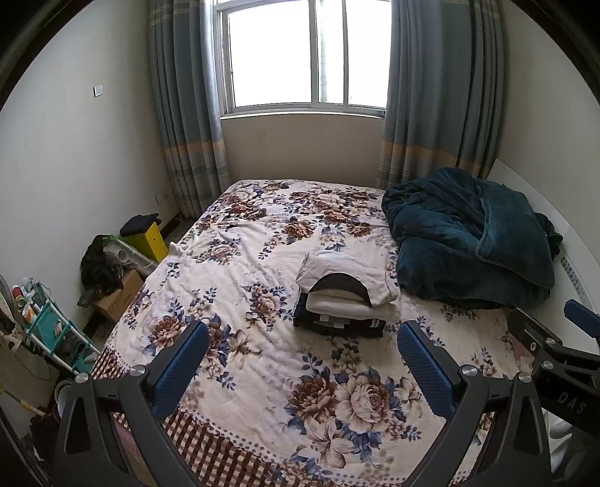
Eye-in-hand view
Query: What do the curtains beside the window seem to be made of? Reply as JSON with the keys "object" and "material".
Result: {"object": "curtains", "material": "fabric"}
Query: Which one's nearer, the floral bedspread located at (x=263, y=375) or the spot at (x=262, y=164)? Answer in a sentence.
Result: Pretty sure it's the floral bedspread located at (x=263, y=375).
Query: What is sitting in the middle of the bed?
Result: It is a stack of folded clothes.
Query: Depth-wise, which is further back, the point located at (x=120, y=296) or the crumpled teal blanket located at (x=469, y=240)? Answer in a sentence.
Result: I think the point located at (x=120, y=296).
Query: Which is farther from the spot the photo was taken from, the spot at (x=275, y=378) or the yellow box located at (x=148, y=240)? Tell me briefly.
Result: Looks like the yellow box located at (x=148, y=240).
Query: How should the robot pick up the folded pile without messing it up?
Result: Support the pile from underneath and lift it slowly while keeping it level, so the layers stay folded.
Query: What's the length of the vector from the spot at (x=275, y=378) to the yellow box located at (x=148, y=240)? A rough figure will do. Tell me briefly.
Result: About 59 inches.
